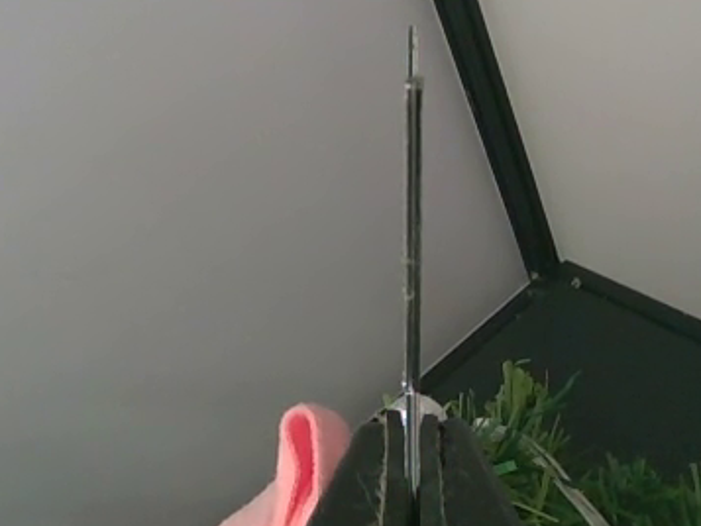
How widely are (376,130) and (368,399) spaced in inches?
11.51

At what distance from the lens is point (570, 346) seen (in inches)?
29.57

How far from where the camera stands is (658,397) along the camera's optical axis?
66.5 cm

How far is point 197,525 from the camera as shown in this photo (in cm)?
77.4

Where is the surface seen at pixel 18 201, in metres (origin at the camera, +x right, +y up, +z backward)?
(-0.249, 0.047, -0.585)

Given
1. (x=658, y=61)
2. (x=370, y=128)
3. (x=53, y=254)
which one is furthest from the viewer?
(x=370, y=128)

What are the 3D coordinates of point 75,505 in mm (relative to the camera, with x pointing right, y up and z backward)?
(-238, -209, -698)

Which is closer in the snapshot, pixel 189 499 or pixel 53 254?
pixel 53 254

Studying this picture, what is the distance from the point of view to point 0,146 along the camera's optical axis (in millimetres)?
565

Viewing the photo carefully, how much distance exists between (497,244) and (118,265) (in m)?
0.419

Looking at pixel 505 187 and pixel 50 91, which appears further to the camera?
pixel 505 187

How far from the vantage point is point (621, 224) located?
2.411ft

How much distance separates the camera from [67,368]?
0.650 metres

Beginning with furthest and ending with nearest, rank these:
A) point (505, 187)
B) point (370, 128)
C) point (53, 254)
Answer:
point (505, 187) > point (370, 128) > point (53, 254)

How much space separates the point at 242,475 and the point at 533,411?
1.923 ft

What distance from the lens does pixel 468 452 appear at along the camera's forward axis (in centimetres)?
8.2

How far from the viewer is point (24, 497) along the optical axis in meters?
0.671

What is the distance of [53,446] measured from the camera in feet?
2.194

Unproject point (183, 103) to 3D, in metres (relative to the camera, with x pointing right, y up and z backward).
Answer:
(-0.135, 0.131, -0.623)

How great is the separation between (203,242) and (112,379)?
0.139 metres

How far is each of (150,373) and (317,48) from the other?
32.1 cm

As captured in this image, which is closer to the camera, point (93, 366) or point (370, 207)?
point (93, 366)

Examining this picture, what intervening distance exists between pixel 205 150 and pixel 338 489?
23.47 inches
